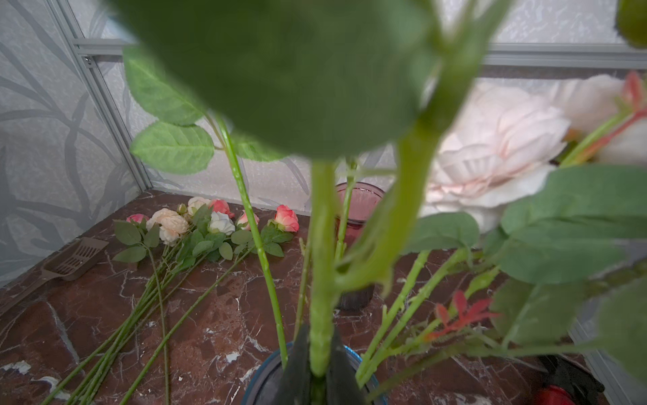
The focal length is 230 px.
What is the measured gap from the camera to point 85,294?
472 mm

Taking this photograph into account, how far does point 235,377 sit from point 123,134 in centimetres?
75.1

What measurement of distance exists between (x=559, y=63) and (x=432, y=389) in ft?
1.71

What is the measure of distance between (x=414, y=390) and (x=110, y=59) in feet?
3.16

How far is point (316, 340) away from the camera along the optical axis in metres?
0.07

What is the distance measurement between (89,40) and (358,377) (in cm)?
87.1

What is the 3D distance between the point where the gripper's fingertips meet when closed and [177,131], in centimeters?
14.0

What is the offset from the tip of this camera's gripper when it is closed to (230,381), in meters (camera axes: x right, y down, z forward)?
(-0.130, 0.206, 0.258)

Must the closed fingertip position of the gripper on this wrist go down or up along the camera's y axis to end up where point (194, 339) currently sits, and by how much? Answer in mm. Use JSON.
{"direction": "down", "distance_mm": 172}

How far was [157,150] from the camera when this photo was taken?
0.485 ft

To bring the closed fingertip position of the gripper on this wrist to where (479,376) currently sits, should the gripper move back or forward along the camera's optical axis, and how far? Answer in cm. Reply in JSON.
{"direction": "forward", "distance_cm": 26.0}

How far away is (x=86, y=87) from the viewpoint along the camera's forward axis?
0.63 meters

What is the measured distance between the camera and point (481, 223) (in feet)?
0.32

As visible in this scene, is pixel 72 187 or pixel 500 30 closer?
pixel 500 30

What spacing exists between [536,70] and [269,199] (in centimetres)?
65.9

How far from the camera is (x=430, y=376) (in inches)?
14.03

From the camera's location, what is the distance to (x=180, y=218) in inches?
22.62

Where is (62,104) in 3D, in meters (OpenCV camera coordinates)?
(-0.651, -0.243, 0.587)

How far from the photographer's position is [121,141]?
2.328ft

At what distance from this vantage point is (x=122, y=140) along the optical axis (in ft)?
2.34

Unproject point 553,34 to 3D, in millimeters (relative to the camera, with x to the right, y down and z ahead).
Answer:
(392, -260, 375)

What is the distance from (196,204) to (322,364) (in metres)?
0.64

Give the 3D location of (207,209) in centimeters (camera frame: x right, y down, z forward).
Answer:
(-29.2, 1.3, 61.8)

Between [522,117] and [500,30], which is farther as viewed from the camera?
[500,30]

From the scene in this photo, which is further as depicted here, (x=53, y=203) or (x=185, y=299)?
(x=53, y=203)

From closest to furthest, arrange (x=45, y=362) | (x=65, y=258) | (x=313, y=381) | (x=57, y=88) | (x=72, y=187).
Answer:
(x=313, y=381)
(x=45, y=362)
(x=65, y=258)
(x=57, y=88)
(x=72, y=187)

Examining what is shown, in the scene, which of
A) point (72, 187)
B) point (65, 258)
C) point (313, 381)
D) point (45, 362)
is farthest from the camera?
point (72, 187)
